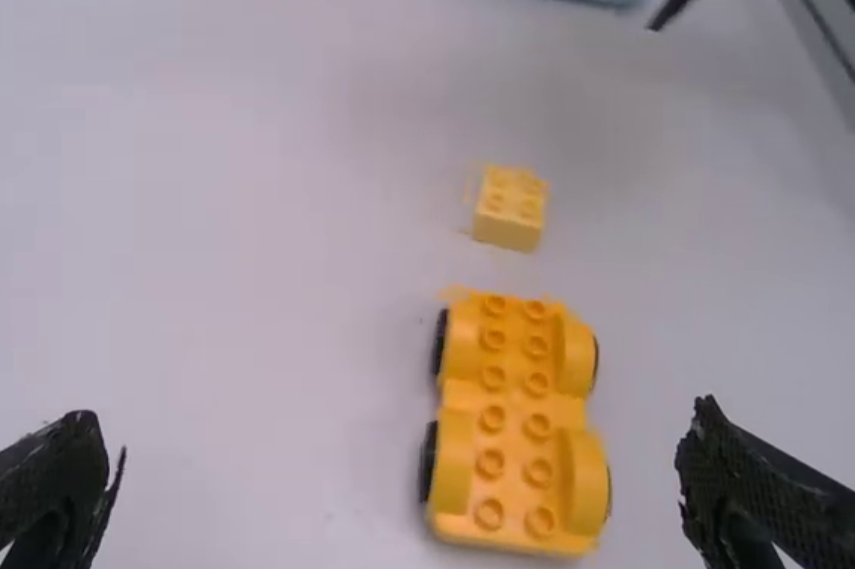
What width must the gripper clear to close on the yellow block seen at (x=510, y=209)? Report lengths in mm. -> 31
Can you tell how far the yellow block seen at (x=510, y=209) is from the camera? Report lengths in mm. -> 276
